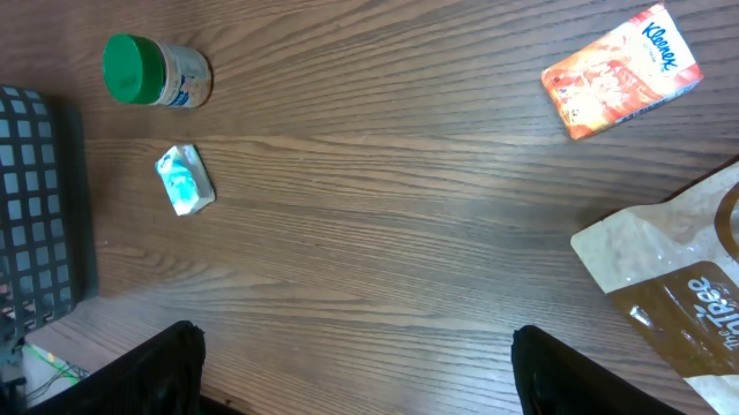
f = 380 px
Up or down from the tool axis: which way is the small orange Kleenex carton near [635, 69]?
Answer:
up
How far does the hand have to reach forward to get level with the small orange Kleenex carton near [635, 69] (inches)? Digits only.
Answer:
6.7
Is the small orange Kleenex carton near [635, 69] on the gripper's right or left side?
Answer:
right
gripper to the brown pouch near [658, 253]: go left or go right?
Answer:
right
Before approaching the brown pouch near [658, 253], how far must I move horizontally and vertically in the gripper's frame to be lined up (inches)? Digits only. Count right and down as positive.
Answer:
7.0, 1.9
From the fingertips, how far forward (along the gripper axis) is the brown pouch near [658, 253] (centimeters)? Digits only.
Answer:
12.3
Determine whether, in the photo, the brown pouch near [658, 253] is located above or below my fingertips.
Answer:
above
